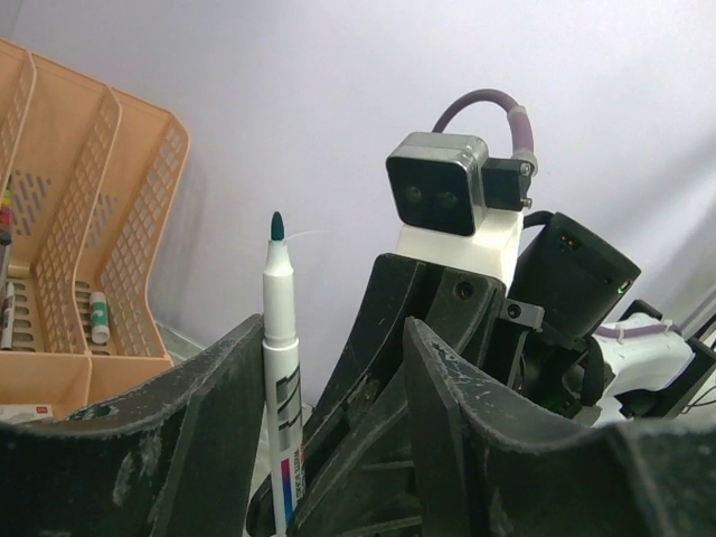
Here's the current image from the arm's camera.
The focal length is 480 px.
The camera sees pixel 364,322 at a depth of 20.5 cm.
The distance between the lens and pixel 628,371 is 39.7 cm.
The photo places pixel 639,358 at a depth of 40.2 cm.
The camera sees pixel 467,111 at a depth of 62.3 cm.
